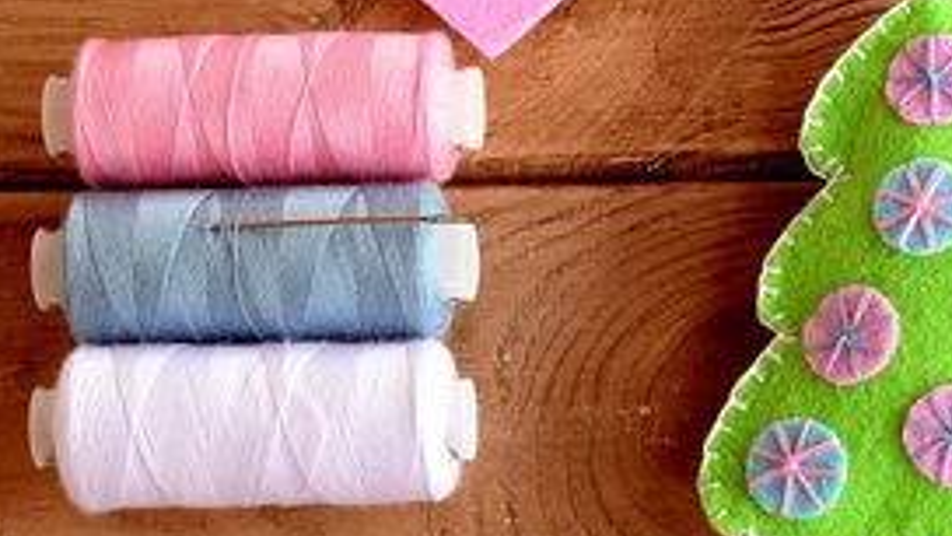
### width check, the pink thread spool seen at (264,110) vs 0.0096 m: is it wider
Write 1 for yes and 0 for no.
1

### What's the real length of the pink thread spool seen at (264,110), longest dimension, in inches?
3 in

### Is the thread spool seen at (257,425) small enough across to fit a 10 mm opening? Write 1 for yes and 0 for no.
0

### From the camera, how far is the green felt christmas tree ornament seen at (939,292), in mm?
488 mm

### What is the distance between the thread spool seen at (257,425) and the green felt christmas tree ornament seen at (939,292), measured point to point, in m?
0.10 m

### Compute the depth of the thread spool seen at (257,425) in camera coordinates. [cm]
49 cm

